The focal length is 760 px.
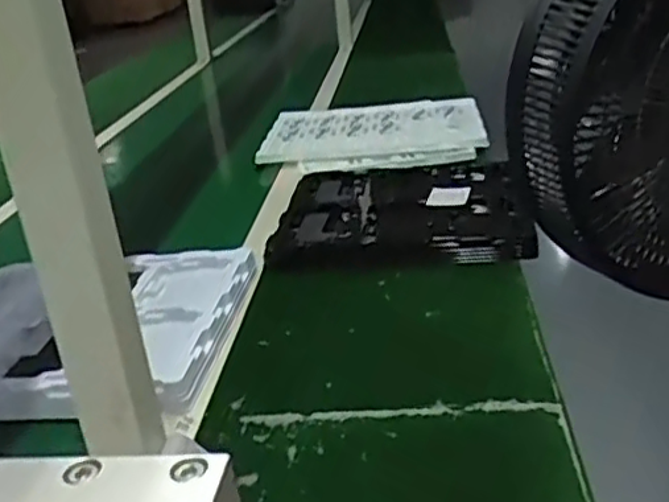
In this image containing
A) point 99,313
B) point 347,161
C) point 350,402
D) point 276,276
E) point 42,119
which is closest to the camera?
point 42,119

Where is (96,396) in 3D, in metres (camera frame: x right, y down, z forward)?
(-0.151, 0.093, 0.487)

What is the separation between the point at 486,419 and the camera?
597 millimetres

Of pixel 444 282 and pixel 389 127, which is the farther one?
pixel 389 127

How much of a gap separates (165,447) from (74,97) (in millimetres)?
247

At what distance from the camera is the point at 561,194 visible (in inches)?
22.48

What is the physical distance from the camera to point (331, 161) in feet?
3.933

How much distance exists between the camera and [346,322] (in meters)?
0.754

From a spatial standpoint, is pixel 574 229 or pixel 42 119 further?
pixel 574 229

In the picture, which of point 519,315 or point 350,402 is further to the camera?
point 519,315

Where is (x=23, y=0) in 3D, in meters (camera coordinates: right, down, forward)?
(-0.162, -0.131, 0.400)

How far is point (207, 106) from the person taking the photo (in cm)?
234.3

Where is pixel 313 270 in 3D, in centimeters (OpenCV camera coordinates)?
(-2.4, 2.1, 85.2)

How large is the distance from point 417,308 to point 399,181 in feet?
0.897

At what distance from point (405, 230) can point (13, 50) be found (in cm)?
55.4

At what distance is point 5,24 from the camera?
406 millimetres

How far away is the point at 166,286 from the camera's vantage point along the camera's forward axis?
821 mm

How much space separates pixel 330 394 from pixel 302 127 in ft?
2.599

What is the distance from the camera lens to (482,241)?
84.6cm

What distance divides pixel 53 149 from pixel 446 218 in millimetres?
557

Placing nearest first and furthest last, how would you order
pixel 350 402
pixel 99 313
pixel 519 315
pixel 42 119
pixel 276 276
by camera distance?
pixel 42 119
pixel 99 313
pixel 350 402
pixel 519 315
pixel 276 276

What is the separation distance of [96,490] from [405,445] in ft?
1.320

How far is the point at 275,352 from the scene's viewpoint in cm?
73.0
